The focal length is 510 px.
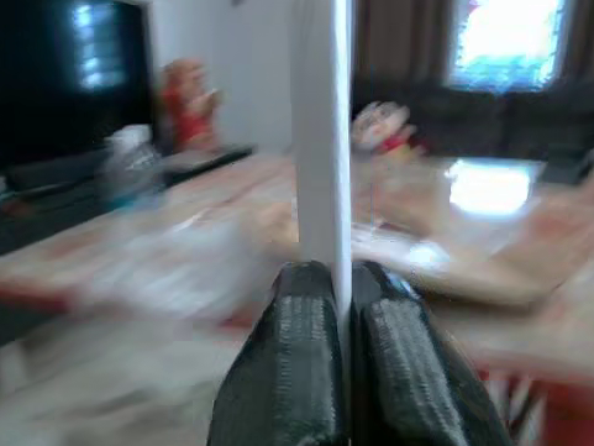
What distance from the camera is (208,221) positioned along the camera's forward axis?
0.747m

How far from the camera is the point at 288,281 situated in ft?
0.261

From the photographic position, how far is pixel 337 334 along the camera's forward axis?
76 mm

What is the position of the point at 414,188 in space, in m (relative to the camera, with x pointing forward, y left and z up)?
(0.921, -0.213, 0.062)

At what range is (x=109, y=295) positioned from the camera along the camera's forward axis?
479 millimetres

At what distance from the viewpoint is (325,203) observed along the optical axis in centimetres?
8.7

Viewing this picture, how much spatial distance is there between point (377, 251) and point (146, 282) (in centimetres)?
24.4

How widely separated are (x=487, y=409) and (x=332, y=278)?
0.104 ft

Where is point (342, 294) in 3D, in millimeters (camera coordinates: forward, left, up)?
(79, -7, -11)

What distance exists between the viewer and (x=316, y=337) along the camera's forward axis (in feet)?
0.215

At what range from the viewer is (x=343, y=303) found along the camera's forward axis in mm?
78

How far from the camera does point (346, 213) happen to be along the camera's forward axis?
84 mm

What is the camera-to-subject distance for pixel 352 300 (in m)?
0.078

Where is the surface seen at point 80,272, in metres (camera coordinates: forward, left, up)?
(0.550, 0.236, -0.054)
